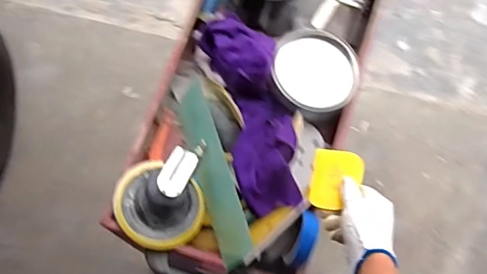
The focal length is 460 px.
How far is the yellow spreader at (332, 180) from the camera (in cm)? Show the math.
Edges: (336, 149), (336, 211)
Physical size ≈ 8.8 cm
Apparent size = 211 - 149 = 62 px
Depth = focal length * physical size / apparent size = 460 * 8.8 / 62 = 65.3 cm
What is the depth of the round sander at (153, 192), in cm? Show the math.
Edges: (176, 146), (175, 248)
Physical size ≈ 16.2 cm
Apparent size = sqrt((176 - 175)^2 + (248 - 146)^2) = 102 px
Depth = focal length * physical size / apparent size = 460 * 16.2 / 102 = 73.1 cm
